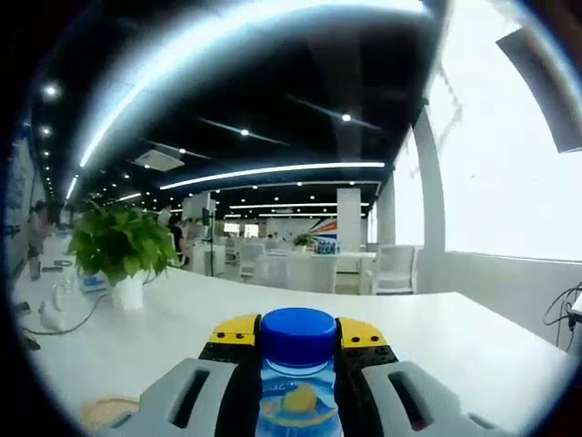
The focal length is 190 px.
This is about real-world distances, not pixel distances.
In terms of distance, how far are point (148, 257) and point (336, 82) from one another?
2.672 m

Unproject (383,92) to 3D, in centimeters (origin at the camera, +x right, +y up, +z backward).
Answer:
(118.5, 186.7, -206.9)

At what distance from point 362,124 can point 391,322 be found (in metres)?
3.154

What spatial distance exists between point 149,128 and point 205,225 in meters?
2.271

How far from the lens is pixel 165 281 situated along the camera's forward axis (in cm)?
78.7

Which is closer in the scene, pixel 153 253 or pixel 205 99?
pixel 153 253

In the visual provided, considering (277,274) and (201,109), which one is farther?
(201,109)

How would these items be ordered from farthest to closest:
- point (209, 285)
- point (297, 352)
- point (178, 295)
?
1. point (209, 285)
2. point (178, 295)
3. point (297, 352)

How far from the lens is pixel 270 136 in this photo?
10.324ft

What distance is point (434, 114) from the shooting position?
1711 millimetres

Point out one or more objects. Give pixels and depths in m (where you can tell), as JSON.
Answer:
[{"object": "bottle", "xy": [298, 339], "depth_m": 0.075}, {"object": "potted plant", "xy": [123, 246]}]

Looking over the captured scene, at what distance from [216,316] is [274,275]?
1.682 feet

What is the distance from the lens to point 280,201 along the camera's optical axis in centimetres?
503.3

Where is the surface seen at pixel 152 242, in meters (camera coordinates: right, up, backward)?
(-0.394, -0.050, -0.402)

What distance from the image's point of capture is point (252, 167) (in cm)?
404.9

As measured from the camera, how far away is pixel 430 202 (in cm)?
210.3

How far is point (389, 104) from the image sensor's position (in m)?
2.287

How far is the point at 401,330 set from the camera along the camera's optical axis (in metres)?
0.421
